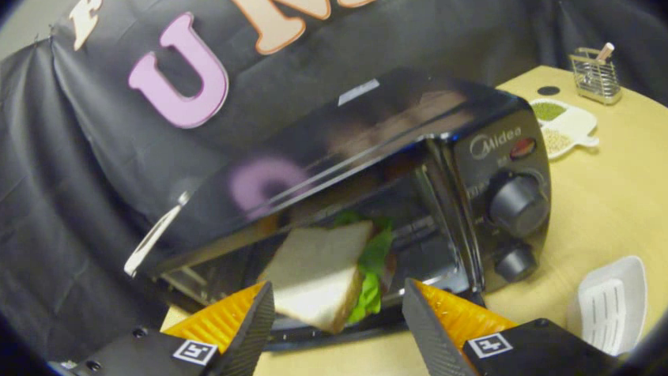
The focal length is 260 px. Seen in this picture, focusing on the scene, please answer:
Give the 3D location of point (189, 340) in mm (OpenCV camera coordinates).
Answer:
(-51, 62, 65)

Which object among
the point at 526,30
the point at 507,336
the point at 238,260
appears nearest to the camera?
the point at 507,336

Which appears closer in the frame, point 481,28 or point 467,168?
point 467,168

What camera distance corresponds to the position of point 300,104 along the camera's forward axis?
60.1 cm

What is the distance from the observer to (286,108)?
0.607m

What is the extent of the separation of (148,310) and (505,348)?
91.0cm

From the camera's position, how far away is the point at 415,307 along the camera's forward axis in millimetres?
116

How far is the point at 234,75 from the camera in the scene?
54.5 cm

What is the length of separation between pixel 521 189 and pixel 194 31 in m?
0.716

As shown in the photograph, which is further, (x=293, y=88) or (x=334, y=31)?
(x=293, y=88)

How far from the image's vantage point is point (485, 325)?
0.079 metres

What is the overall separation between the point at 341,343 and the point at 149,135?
775 mm

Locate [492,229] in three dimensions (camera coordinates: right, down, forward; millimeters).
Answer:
(97, 30, 137)

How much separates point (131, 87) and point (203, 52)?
0.276 metres

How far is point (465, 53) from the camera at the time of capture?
1.616ft

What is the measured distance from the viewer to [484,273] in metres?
0.164

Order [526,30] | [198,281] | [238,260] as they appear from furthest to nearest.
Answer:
[526,30], [238,260], [198,281]

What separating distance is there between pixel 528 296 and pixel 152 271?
0.346m

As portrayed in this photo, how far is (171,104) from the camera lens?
577 mm

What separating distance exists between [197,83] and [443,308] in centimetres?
70.8

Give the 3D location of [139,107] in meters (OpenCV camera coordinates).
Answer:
(-0.573, -0.267, 0.565)

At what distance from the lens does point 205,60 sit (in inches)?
20.16

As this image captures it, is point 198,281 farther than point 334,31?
No
